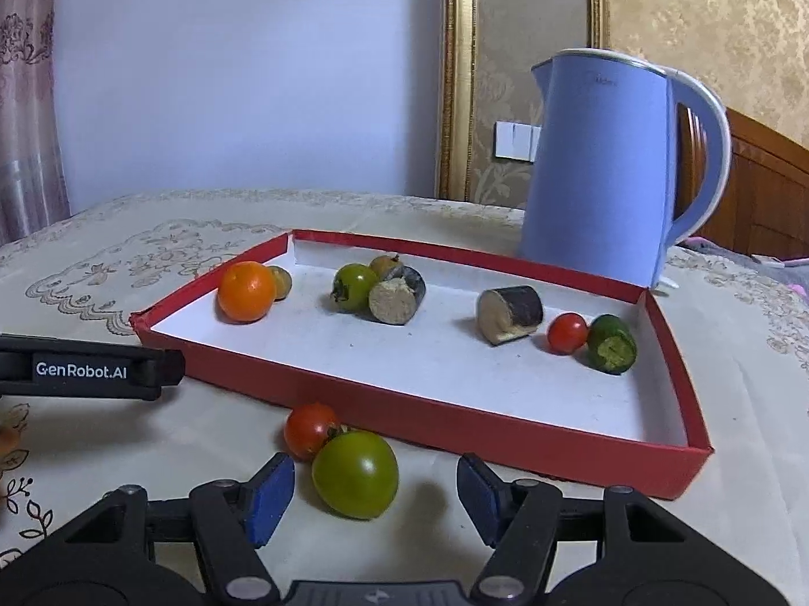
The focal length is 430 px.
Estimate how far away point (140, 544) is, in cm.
6.3
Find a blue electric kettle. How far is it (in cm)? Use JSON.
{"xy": [605, 166], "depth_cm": 30.8}
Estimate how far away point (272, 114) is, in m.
0.98
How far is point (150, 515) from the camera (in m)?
0.08
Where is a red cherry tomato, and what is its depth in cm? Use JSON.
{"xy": [311, 429], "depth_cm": 18.2}
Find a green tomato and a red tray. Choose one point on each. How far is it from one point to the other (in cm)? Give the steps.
Green tomato: pixel (355, 287), depth ≈ 29.6 cm
Red tray: pixel (524, 445), depth ≈ 17.4 cm
Offset across the image ≈ 11.7 cm
Depth offset = 29.6 − 17.4 = 12.2 cm
Total distance = √(offset across the image² + depth offset²) = √(11.7² + 12.2²) = 16.9 cm
